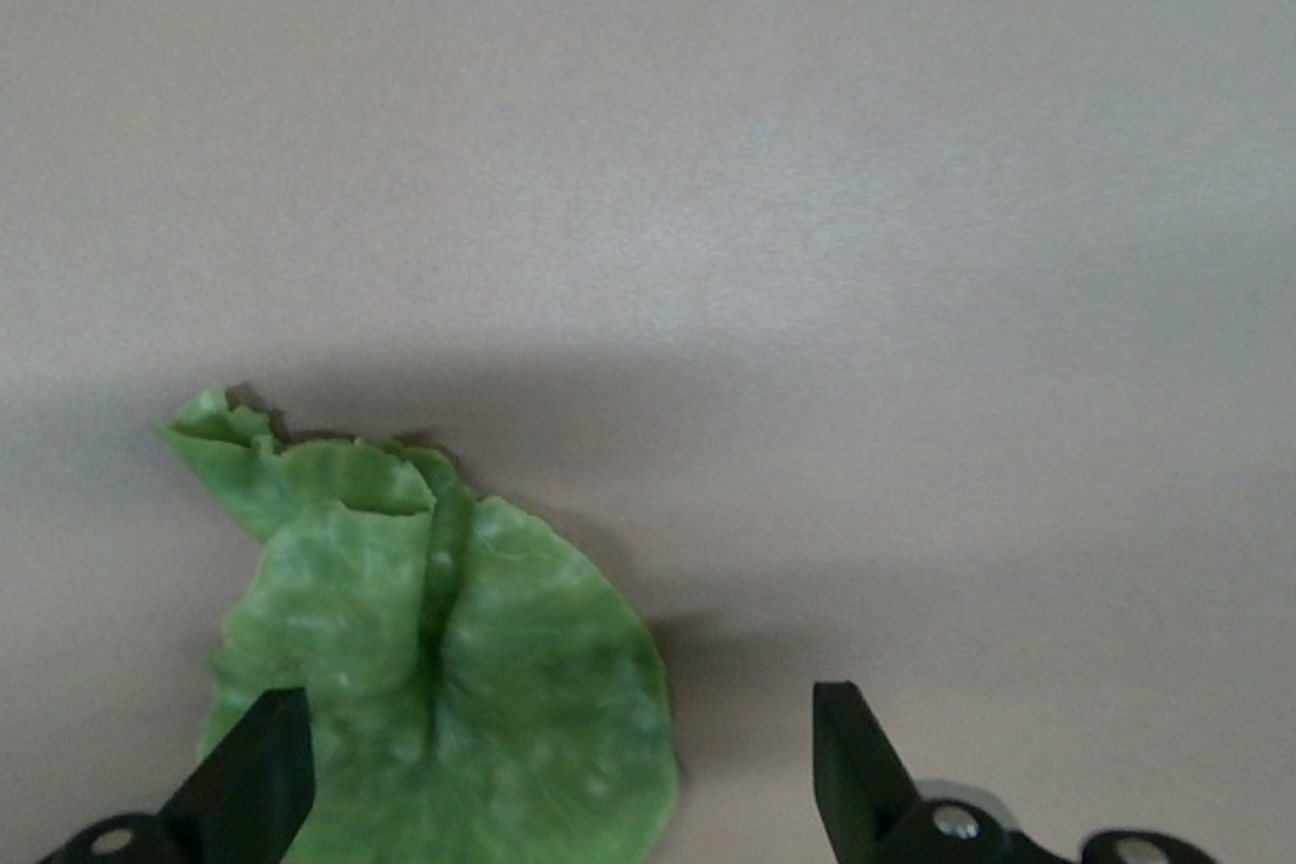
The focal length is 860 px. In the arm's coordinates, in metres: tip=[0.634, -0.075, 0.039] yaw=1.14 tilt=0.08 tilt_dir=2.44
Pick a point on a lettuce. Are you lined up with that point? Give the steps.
Lettuce: pixel (479, 675)
Where the gripper would land: (569, 635)
Offset right in the image ≈ -0.022 m
Offset up in the image ≈ -0.008 m
Image right, in the arm's axes = (cos(yaw), sin(yaw)) = (cos(1.14), sin(1.14)) = (0.418, 0.909)
Image up, in the arm's axes = (-sin(yaw), cos(yaw)) = (-0.909, 0.418)
Move = offset right × image right + offset up × image up = -0.022 × (0.418, 0.909) + (-0.008) × (-0.909, 0.418) = (-0.002, -0.023) m
Target = tip + move = (0.634, -0.075) + (-0.002, -0.023) = (0.632, -0.098) m
Distance to move = √((-0.002)² + (-0.023)²) = 0.023 m
Lined up (within 0.02 m)? 0.023 ≥ 0.02, so no
